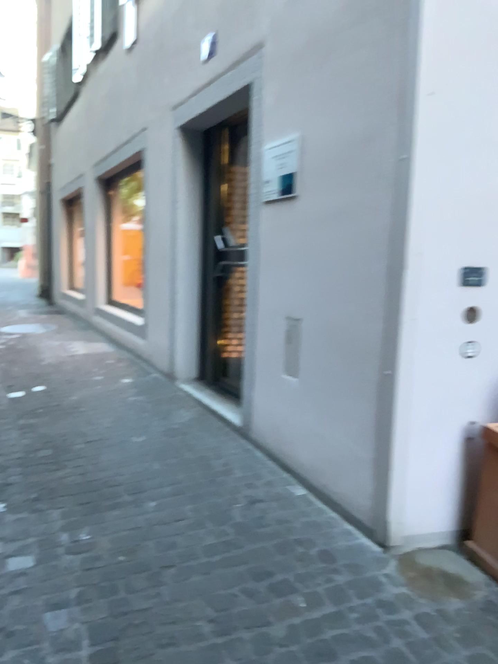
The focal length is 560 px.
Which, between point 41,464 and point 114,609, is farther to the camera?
point 41,464

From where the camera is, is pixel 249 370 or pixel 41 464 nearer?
pixel 41 464

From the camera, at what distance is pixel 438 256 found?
2150 millimetres

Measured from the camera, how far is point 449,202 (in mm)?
2129

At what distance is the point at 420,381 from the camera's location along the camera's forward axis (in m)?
2.18

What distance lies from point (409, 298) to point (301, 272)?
80 cm

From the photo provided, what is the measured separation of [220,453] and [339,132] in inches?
72.0

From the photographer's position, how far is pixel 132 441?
3342mm

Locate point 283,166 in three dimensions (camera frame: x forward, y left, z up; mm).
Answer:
(2918, -182, 831)

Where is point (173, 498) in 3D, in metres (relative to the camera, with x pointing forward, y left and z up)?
(2.63, 0.35, -0.82)

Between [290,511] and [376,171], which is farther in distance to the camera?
[290,511]

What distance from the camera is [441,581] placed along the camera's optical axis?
2.06m

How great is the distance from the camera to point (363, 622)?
183cm

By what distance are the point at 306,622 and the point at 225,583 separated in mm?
331

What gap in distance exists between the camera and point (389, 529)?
2.26 meters

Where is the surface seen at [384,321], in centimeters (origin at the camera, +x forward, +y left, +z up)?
(226, -55, 1)

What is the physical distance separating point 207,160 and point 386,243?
8.23 ft

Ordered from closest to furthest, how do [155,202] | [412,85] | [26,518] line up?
[412,85] < [26,518] < [155,202]

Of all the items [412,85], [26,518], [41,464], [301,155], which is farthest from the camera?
[41,464]

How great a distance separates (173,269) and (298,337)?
2052 mm

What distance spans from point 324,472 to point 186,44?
3.37 meters

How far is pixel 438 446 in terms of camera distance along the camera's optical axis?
7.36 feet

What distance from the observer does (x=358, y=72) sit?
7.72ft
